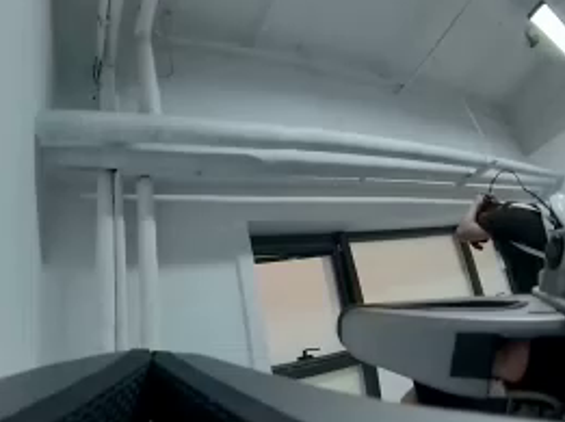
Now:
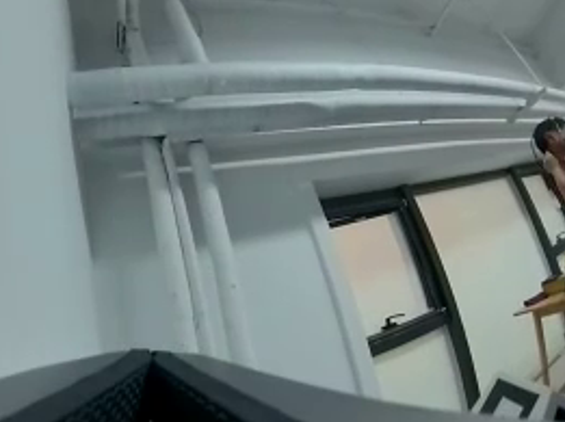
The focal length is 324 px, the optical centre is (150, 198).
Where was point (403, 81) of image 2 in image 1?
[339, 146]
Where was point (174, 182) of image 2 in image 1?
[118, 211]
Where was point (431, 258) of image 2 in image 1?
[356, 301]
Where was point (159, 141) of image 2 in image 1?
[111, 173]
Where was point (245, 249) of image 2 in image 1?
[172, 275]
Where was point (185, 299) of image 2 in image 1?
[110, 311]
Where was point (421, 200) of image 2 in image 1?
[355, 247]
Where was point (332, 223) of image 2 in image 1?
[258, 260]
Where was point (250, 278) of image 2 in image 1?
[174, 300]
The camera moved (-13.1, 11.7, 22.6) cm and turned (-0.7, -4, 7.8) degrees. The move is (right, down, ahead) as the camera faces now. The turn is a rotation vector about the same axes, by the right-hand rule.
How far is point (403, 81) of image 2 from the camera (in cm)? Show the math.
In image 1: (339, 146)
Lens distortion: too large to triangulate
Estimated depth ~ 121.1 cm
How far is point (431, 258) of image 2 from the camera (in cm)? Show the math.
In image 1: (356, 301)
Lens distortion: too large to triangulate
Estimated depth ~ 169.6 cm
